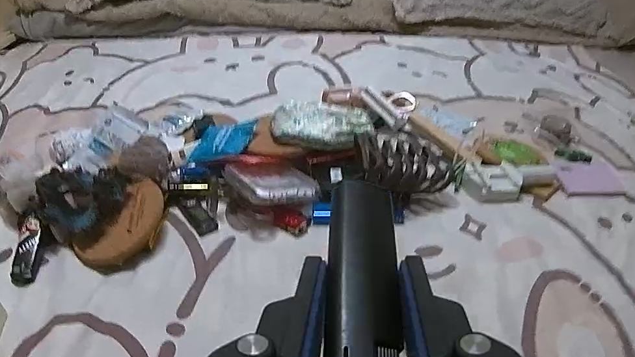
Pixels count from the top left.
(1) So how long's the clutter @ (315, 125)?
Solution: 0.106 m.
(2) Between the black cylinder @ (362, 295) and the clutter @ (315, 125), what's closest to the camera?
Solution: The black cylinder.
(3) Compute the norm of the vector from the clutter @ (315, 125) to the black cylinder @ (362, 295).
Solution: 0.306 m.
